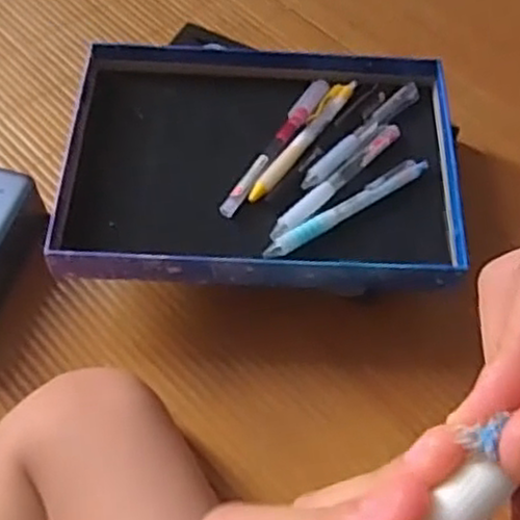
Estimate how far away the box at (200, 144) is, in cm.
53.4
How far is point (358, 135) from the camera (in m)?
0.54
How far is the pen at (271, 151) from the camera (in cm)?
54.2
